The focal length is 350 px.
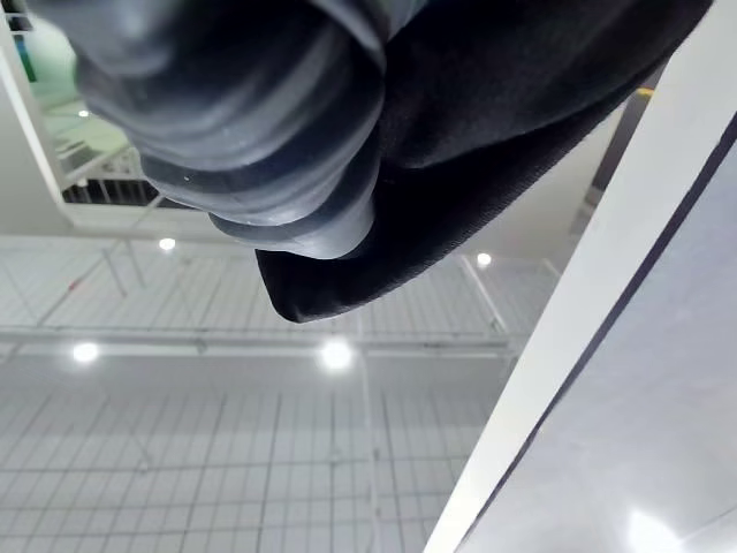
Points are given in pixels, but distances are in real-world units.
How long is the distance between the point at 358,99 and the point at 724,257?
18.95 inches

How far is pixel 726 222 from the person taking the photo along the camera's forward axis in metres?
0.334

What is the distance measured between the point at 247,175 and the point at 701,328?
570 millimetres

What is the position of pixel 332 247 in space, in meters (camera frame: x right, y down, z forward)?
(-0.006, -0.010, 0.084)

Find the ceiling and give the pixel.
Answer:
(174,461)

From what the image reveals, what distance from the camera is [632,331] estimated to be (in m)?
0.427

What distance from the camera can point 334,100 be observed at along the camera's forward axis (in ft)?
0.201

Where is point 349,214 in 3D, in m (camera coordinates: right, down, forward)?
(-0.002, -0.017, 0.080)

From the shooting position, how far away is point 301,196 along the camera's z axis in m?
0.066

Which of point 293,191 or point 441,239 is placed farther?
point 441,239

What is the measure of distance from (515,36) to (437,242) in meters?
0.052

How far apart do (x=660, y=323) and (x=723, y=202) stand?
0.511 ft

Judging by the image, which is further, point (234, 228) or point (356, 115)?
point (234, 228)

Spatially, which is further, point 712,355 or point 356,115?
point 712,355

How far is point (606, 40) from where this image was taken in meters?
0.093

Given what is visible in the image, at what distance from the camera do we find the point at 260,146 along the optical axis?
56mm

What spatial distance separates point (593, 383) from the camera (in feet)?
1.610

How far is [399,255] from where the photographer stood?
0.314ft
